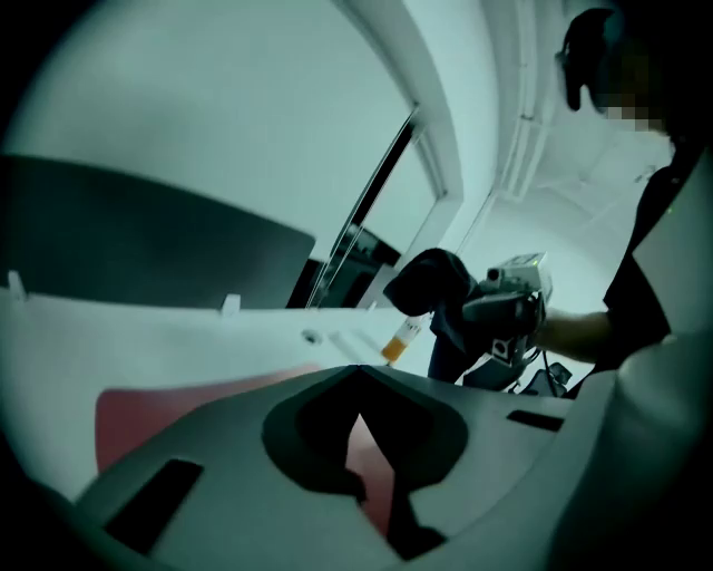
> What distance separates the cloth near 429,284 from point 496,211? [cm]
about 282.5 cm
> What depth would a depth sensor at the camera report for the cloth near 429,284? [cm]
about 17.6 cm
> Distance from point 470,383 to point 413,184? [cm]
about 130.0 cm
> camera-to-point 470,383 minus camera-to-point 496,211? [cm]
about -110.3 cm
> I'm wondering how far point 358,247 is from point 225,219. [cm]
about 86.3 cm
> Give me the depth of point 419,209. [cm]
about 121.5 cm
